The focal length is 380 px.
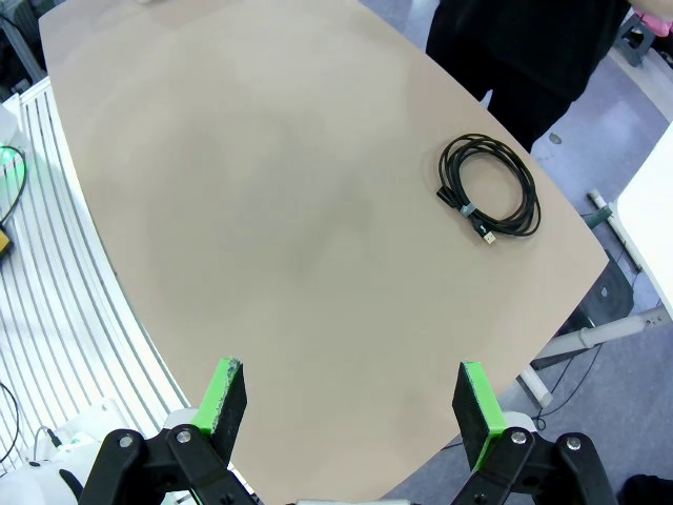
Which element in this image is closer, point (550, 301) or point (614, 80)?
point (550, 301)

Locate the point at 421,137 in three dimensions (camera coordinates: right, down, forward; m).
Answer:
(0.124, -0.182, 0.528)

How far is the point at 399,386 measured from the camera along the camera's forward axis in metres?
0.413

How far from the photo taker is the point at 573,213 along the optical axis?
1.702 feet

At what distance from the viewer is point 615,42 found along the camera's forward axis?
219.0 cm

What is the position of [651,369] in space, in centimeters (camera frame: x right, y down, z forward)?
(158.8, 54.8, 136.7)

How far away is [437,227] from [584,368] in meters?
1.371

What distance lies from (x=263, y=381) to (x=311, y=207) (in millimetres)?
219

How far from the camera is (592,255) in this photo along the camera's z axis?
19.67 inches

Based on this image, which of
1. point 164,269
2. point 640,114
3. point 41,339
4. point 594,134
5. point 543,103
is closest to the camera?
point 164,269

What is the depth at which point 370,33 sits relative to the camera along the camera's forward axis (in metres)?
0.598

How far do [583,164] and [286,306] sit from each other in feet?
6.543

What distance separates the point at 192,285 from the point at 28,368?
412 millimetres

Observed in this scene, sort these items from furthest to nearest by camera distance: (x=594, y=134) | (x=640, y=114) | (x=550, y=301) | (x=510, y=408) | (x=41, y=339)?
1. (x=640, y=114)
2. (x=594, y=134)
3. (x=510, y=408)
4. (x=41, y=339)
5. (x=550, y=301)

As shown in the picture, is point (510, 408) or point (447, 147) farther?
point (510, 408)

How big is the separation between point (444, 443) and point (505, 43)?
672 millimetres

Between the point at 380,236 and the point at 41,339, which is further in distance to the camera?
the point at 41,339

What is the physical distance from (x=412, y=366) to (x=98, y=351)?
484 millimetres

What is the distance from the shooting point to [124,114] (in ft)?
1.625

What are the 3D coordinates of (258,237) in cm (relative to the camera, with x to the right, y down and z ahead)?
(-9.6, -2.9, 45.3)

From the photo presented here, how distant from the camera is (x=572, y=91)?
577 mm

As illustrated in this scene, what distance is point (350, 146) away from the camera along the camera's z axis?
0.509m

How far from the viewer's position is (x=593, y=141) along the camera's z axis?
179.4 cm
